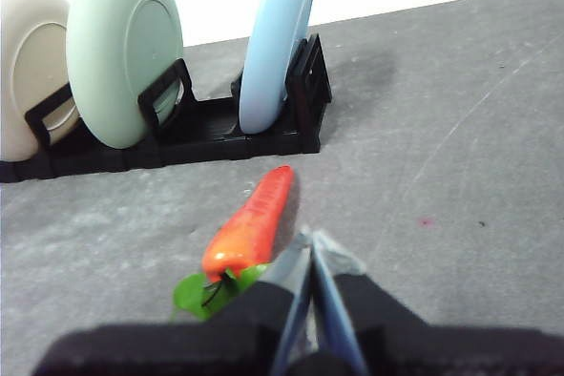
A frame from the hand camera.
<question>I'm teleoperating. How do I nudge the gripper in its own frame to get to the green plate located at <125, 49>, in cm?</question>
<answer>16.6 centimeters left / 2.4 centimeters up / 28.0 centimeters forward</answer>
<question>For the next grasp on the carrot located at <250, 227>, shift left or shift right?</question>
<answer>Left</answer>
<question>What is the remaining forward travel for the fingers to reach the carrot located at <250, 227>, in cm?</question>
<answer>13.8 centimeters</answer>
